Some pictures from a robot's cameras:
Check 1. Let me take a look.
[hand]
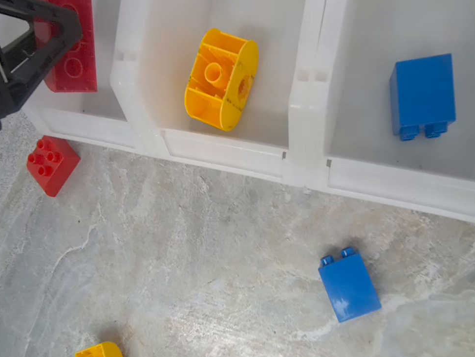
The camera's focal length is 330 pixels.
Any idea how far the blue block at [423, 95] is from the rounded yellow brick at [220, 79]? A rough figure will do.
about 13 cm
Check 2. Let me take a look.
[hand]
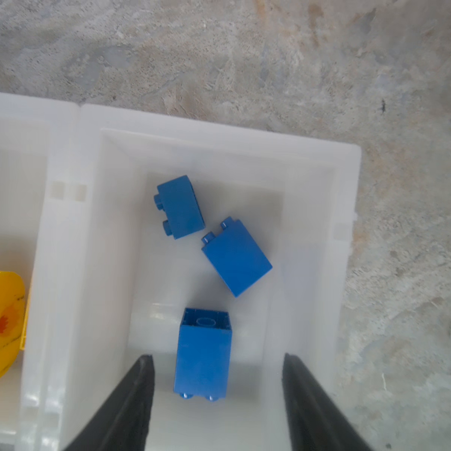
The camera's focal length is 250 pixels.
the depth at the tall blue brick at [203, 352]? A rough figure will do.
about 15 cm
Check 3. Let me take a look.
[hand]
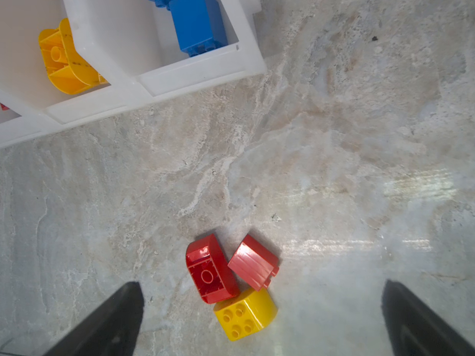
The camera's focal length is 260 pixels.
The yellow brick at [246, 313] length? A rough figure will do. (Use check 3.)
about 6 cm
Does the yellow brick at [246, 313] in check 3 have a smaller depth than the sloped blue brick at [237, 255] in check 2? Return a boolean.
false
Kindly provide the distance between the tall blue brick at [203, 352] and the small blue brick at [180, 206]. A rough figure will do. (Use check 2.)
about 8 cm
